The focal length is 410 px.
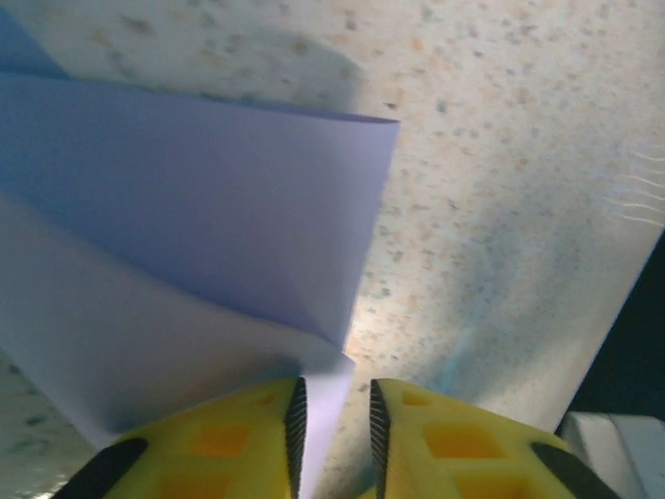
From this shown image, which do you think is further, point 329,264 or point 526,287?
point 526,287

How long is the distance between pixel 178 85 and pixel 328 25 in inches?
1.21

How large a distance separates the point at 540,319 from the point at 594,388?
0.47 meters

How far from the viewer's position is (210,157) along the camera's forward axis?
66 mm

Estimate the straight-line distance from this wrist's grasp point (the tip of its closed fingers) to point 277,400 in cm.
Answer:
2.1

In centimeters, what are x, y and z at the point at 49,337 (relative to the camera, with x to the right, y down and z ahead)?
(-4.3, 1.3, 6.0)

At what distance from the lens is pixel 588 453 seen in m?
0.11

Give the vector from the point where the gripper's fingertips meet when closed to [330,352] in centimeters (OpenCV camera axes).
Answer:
(-0.2, -0.6, 1.7)

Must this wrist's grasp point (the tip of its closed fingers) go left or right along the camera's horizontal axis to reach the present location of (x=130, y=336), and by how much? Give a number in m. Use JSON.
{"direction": "left", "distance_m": 0.036}

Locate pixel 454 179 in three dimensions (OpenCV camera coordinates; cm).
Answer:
(3.7, -2.1, 12.3)

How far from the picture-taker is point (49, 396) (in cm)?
6.4

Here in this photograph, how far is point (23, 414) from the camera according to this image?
6.3cm

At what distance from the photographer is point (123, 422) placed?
2.91 inches

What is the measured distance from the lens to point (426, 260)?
13.1cm

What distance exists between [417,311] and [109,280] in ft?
0.33

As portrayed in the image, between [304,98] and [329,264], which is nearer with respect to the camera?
[304,98]

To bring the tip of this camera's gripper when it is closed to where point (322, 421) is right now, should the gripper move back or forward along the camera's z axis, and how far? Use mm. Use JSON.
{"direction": "forward", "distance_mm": 26}

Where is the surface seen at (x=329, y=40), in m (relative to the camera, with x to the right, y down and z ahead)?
(0.000, -0.039, 0.074)

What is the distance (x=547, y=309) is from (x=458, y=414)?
0.746ft

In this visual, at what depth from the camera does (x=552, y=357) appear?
33.9 centimetres

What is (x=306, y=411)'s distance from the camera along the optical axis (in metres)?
0.10

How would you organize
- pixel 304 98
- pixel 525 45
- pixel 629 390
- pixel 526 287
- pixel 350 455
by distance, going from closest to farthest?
pixel 304 98 < pixel 525 45 < pixel 350 455 < pixel 526 287 < pixel 629 390

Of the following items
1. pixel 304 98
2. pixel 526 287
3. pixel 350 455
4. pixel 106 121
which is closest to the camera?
pixel 106 121

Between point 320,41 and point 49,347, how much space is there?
6.8 cm

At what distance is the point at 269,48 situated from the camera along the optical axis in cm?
6.7

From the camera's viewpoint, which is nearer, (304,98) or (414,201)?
(304,98)

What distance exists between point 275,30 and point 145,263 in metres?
0.04
